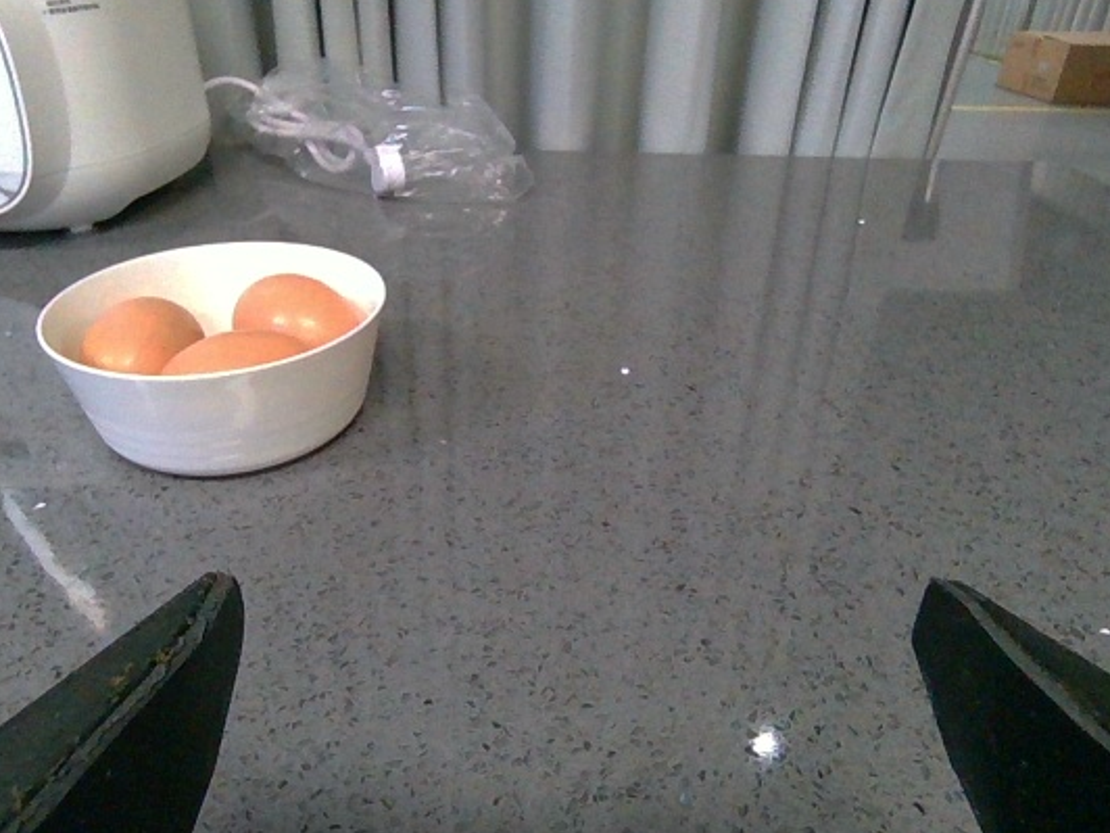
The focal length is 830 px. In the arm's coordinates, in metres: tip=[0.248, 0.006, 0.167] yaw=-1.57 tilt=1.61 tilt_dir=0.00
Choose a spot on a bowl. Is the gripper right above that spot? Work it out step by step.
Bowl: at (215, 414)
Where the gripper would land: below the picture
Offset right in the picture ≈ -0.097 m
Offset up in the picture ≈ 0.150 m
Picture right, in the arm's axes = (cos(yaw), sin(yaw)) = (cos(-1.57), sin(-1.57)) = (0.001, -1.000)
Picture up, in the arm's axes = (-sin(yaw), cos(yaw)) = (1.000, 0.001)
Move = offset right · picture right + offset up · picture up = -0.097 · (0.001, -1.000) + 0.150 · (1.000, 0.001) = (0.150, 0.097) m
New position = tip + move = (0.248, 0.006) + (0.150, 0.097) = (0.398, 0.103) m
Length of the move = √(0.150² + 0.097²) = 0.179 m
Lined up (within 0.02 m)? 0.179 ≥ 0.02, so no
